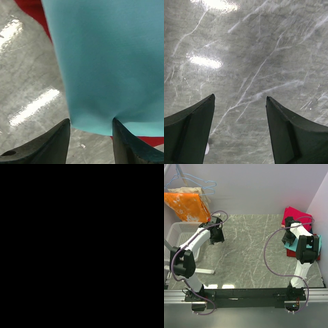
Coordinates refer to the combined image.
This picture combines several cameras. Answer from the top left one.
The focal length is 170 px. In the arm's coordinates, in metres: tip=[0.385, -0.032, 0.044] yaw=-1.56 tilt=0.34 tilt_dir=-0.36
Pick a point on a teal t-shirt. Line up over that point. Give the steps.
Teal t-shirt: pixel (140, 56)
Going straight down, the gripper lands at: (90, 120)
Offset right in the picture ~ 0.037 m
Offset up in the picture ~ 0.059 m
Picture right, in the arm's axes = (cos(yaw), sin(yaw)) = (cos(-1.56), sin(-1.56)) = (0.011, -1.000)
Picture up, in the arm's axes = (-sin(yaw), cos(yaw)) = (1.000, 0.011)
Move = offset right * picture right + offset up * picture up = 0.037 * (0.011, -1.000) + 0.059 * (1.000, 0.011) = (0.059, -0.036) m
New position = tip + move = (0.385, -0.032) + (0.059, -0.036) = (0.444, -0.068) m
Distance to move = sqrt(0.059**2 + (-0.036)**2) = 0.069 m
Lined up already (within 0.02 m)? 0.069 >= 0.02, so no
